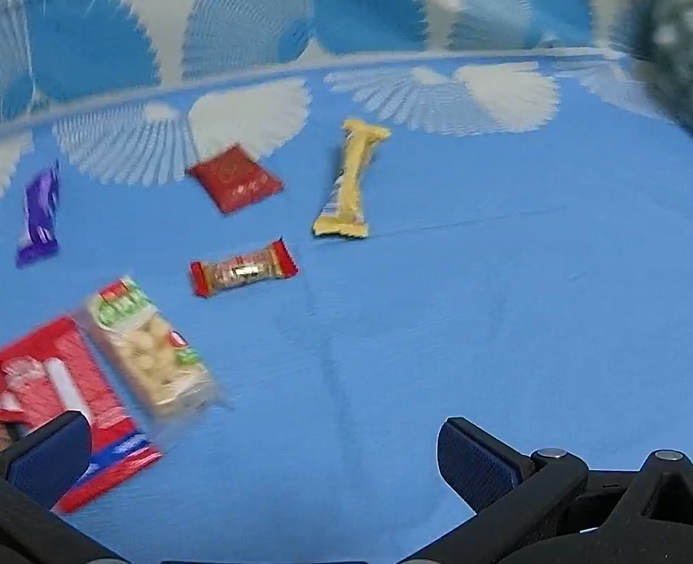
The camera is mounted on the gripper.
Of the two, the spot at pixel (639, 500) and the spot at pixel (356, 335), which one is farther back?
A) the spot at pixel (356, 335)
B) the spot at pixel (639, 500)
=> A)
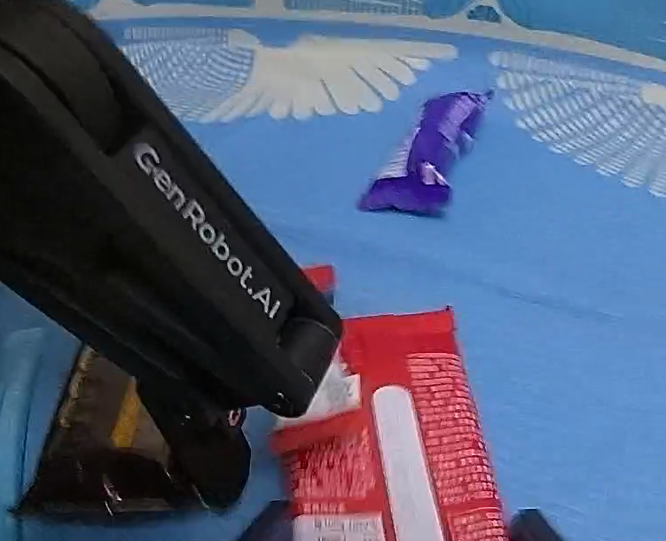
Of the two, the spot at pixel (329, 192) and the spot at pixel (90, 419), which one is farther back?
A) the spot at pixel (90, 419)
B) the spot at pixel (329, 192)
=> B)
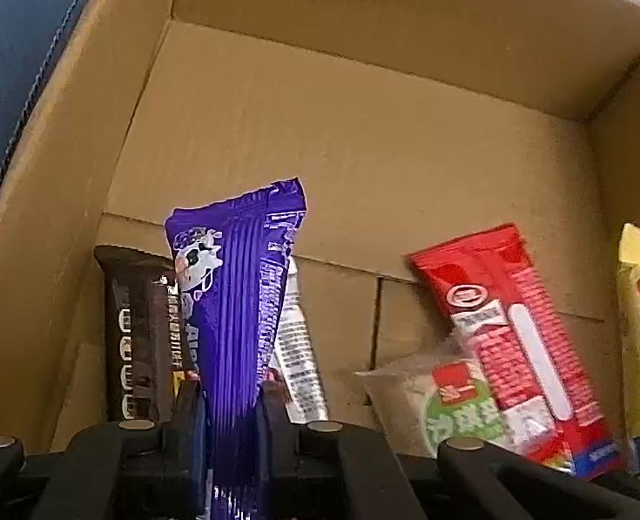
Of the two, the spot at pixel (453, 454) and the spot at pixel (519, 232), which one is farther back?
A) the spot at pixel (453, 454)
B) the spot at pixel (519, 232)
=> B)
